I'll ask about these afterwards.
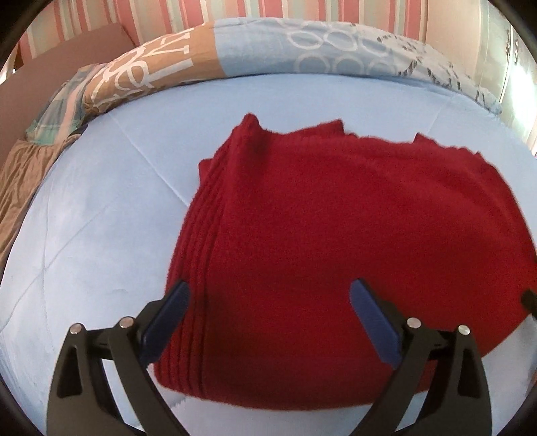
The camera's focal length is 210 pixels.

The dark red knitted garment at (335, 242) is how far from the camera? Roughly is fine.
13 cm or so.

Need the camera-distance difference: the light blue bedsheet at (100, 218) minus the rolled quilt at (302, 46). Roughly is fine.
Close to -18 cm.

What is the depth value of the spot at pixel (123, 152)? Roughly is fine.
Depth: 29 cm.

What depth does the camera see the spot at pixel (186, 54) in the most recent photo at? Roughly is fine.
39 cm from the camera.

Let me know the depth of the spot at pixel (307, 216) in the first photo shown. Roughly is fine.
The depth is 14 cm.

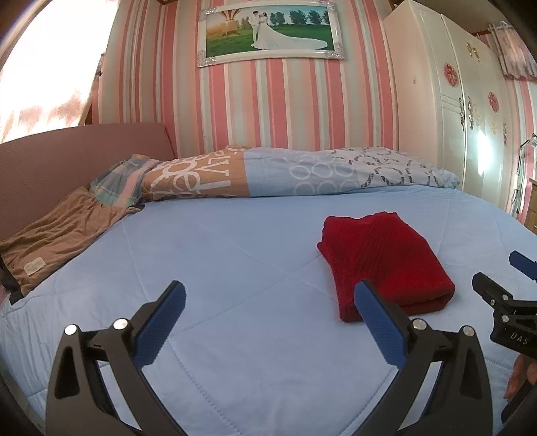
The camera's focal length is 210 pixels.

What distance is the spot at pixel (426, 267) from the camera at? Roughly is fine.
Maybe 28 cm.

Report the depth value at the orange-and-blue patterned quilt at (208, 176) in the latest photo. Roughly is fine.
The orange-and-blue patterned quilt at (208, 176) in the latest photo sits about 89 cm away.

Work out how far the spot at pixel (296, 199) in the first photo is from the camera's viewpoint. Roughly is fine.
That's 15 cm.

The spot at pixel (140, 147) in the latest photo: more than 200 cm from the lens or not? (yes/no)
No.

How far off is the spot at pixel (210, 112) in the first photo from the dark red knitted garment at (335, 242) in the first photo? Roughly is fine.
That's roughly 33 cm.

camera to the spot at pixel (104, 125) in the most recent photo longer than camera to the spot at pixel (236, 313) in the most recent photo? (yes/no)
Yes.

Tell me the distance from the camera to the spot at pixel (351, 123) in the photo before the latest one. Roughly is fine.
27 cm from the camera.

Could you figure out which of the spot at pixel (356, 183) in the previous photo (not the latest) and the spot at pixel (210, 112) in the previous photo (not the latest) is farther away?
It would be the spot at pixel (210, 112) in the previous photo (not the latest).

